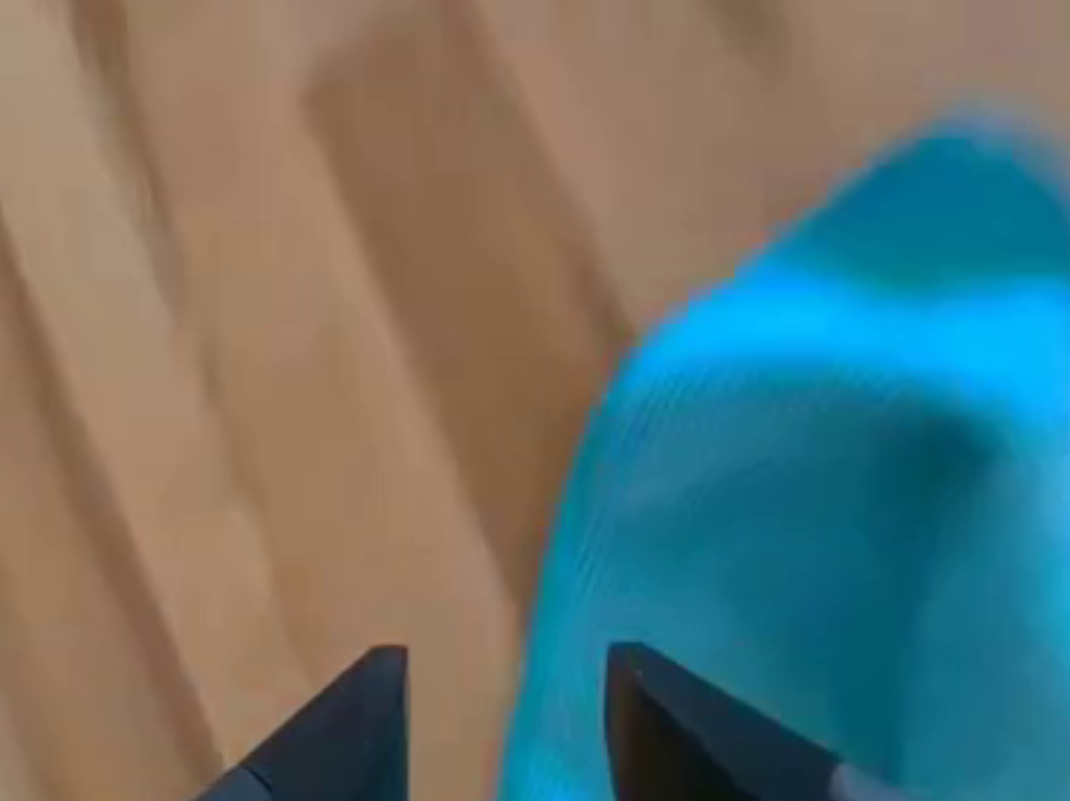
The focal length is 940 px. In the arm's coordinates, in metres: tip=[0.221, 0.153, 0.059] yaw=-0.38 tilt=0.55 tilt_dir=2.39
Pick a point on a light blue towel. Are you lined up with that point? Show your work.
Light blue towel: at (883, 516)
Where the gripper would land: (678, 566)
Error right in the image ~ 0.033 m
Error up in the image ~ 0.012 m
Image right, in the arm's axes = (cos(yaw), sin(yaw)) = (cos(-0.38), sin(-0.38)) = (0.929, -0.371)
Image up, in the arm's axes = (-sin(yaw), cos(yaw)) = (0.371, 0.929)
Move = error right * image right + error up * image up = 0.033 * (0.929, -0.371) + 0.012 * (0.371, 0.929) = (0.035, -0.001) m
Goal = tip + move = (0.221, 0.153) + (0.035, -0.001) = (0.256, 0.152) m
Distance to move = sqrt(0.035**2 + (-0.001)**2) = 0.035 m
Lined up (within 0.02 m)? 0.035 >= 0.02, so no
